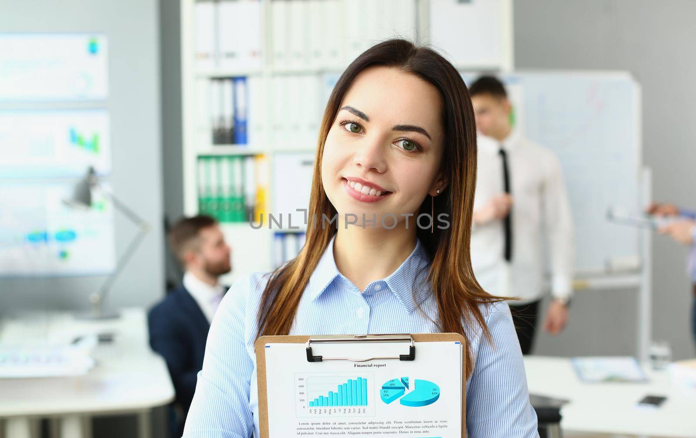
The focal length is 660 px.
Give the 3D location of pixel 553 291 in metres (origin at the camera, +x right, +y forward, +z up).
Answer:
(1.03, 3.31, -0.36)

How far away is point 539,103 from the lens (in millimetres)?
3670

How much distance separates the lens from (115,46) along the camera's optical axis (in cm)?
361

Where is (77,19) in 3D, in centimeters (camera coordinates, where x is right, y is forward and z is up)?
(-147, 359, 108)

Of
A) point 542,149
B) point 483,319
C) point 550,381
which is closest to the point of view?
point 483,319

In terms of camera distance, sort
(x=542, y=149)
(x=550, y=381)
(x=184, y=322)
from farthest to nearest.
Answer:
(x=542, y=149) → (x=184, y=322) → (x=550, y=381)

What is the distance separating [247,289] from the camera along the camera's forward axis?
1.00 metres

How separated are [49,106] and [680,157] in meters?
4.06

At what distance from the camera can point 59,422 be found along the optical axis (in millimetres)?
2668

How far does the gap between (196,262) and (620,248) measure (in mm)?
2419

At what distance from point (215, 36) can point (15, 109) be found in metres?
1.18

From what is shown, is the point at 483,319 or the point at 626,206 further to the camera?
the point at 626,206

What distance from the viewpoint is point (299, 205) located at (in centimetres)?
328

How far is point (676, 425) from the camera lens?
69.7 inches

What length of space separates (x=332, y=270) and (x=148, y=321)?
184 cm

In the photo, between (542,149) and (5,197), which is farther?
(542,149)

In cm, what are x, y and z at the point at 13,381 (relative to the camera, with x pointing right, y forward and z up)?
(-110, 217, -53)

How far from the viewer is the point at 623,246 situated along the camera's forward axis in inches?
150

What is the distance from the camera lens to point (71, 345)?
255 cm

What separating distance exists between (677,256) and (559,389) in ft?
9.90

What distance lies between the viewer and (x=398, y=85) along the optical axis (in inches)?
36.9

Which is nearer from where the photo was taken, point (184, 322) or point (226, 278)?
point (184, 322)

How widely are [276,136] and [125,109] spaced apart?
88 centimetres
